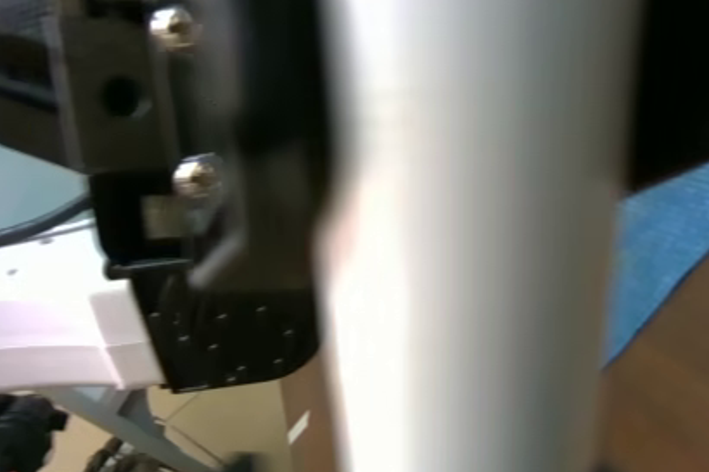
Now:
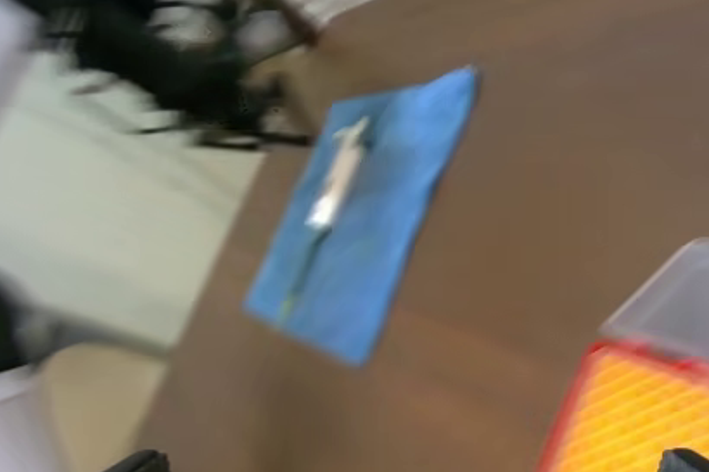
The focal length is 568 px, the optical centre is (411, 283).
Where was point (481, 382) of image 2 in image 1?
out of view
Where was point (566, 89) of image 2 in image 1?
out of view
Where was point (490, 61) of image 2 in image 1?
out of view
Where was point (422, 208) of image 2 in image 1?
out of view
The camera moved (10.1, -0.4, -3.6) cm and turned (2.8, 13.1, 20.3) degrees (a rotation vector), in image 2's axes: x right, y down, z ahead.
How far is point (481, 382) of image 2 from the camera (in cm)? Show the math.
In image 1: out of view, so can't triangulate
Depth ≈ 40.2 cm
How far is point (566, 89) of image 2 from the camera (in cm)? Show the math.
In image 1: out of view, so can't triangulate
Depth ≈ 45.1 cm
